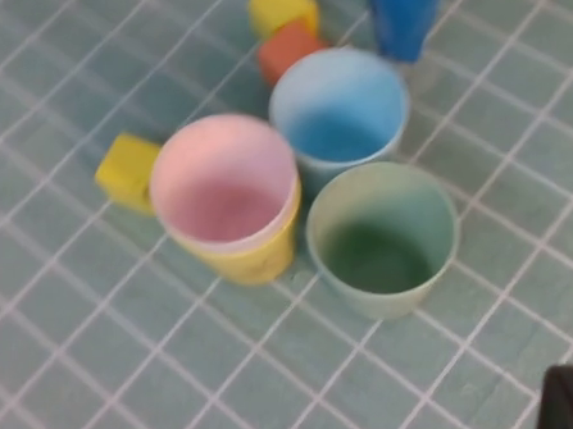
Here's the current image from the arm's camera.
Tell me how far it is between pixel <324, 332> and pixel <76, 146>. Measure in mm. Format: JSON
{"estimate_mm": 214}

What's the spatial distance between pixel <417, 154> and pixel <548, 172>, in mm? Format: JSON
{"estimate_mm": 79}

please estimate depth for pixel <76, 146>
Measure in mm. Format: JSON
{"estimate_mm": 525}

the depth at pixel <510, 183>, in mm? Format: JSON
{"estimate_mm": 477}

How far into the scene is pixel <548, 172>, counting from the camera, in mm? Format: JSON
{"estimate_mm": 477}

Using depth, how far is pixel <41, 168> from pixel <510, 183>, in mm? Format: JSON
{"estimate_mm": 305}

